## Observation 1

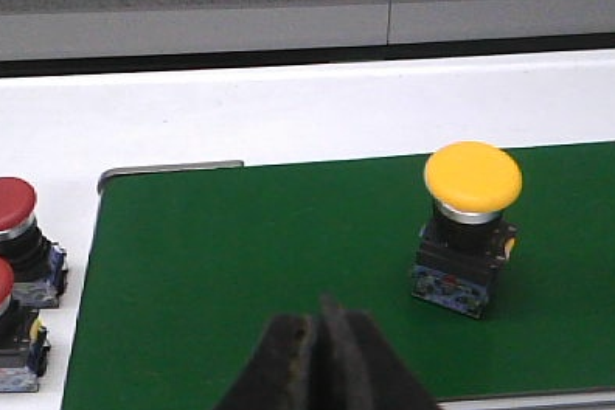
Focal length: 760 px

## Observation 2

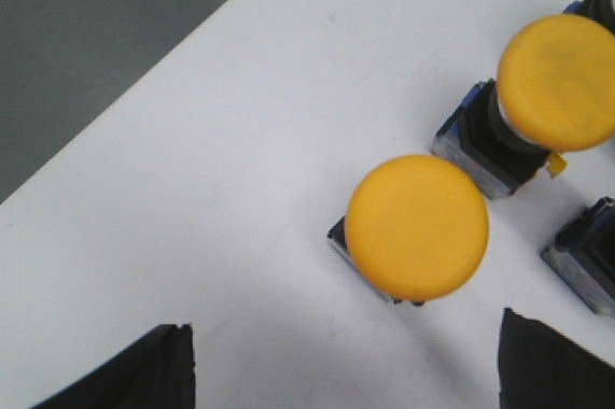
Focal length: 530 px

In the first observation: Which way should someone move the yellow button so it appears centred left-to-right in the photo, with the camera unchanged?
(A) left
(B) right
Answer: A
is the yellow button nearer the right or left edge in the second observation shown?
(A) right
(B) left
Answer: A
